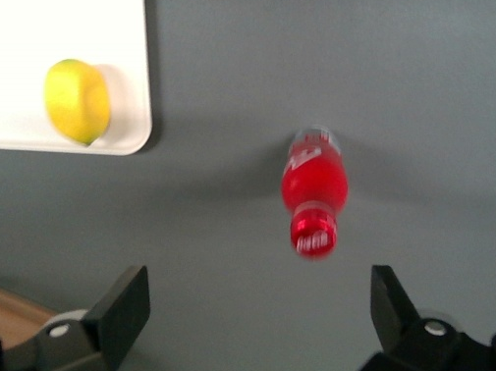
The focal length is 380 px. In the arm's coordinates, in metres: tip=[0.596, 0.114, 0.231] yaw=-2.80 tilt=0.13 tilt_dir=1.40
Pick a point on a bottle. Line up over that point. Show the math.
Bottle: pixel (315, 177)
Where the gripper would land: (285, 140)
Gap right in the picture ≈ 0.027 m
Gap up in the picture ≈ 0.004 m
Picture right, in the arm's axes = (cos(yaw), sin(yaw)) = (cos(-2.80), sin(-2.80)) = (-0.942, -0.335)
Picture up, in the arm's axes = (-sin(yaw), cos(yaw)) = (0.335, -0.942)
Move = gap right * picture right + gap up * picture up = 0.027 * (-0.942, -0.335) + 0.004 * (0.335, -0.942) = (-0.024, -0.013) m
Goal = tip + move = (0.596, 0.114) + (-0.024, -0.013) = (0.572, 0.101) m
Distance to move = sqrt((-0.024)^2 + (-0.013)^2) = 0.027 m
Lined up already (within 0.02 m)? 0.027 >= 0.02, so no
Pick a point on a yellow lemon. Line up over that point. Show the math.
Yellow lemon: pixel (75, 87)
Where the gripper would land: (285, 140)
Gap right in the picture ≈ -0.182 m
Gap up in the picture ≈ 0.061 m
Picture right, in the arm's axes = (cos(yaw), sin(yaw)) = (cos(-2.80), sin(-2.80)) = (-0.942, -0.335)
Picture up, in the arm's axes = (-sin(yaw), cos(yaw)) = (0.335, -0.942)
Move = gap right * picture right + gap up * picture up = -0.182 * (-0.942, -0.335) + 0.061 * (0.335, -0.942) = (0.192, 0.004) m
Goal = tip + move = (0.596, 0.114) + (0.192, 0.004) = (0.788, 0.118) m
Distance to move = sqrt(0.192^2 + 0.004^2) = 0.192 m
Lined up already (within 0.02 m)? 0.192 >= 0.02, so no
